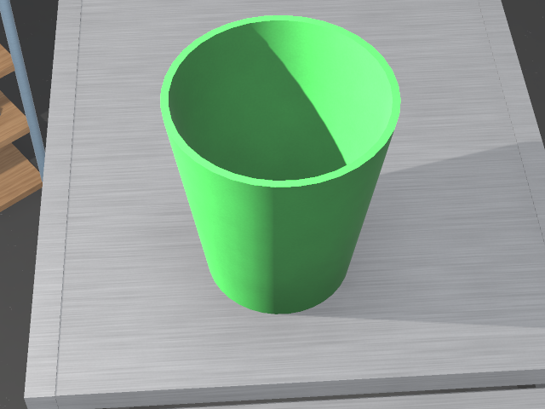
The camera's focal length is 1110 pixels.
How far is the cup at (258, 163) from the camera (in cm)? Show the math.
True span ≈ 12.0 cm
Edges: (218, 286), (307, 18)
Span in pixels = √((307 − 218)² + (286 − 18)²) = 282 px
Depth = focal length × true span ÷ span in pixels = 1110 × 12.0 ÷ 282 = 47.2 cm
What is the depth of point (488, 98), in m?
0.555
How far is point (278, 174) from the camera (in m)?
0.498
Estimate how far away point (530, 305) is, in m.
0.477
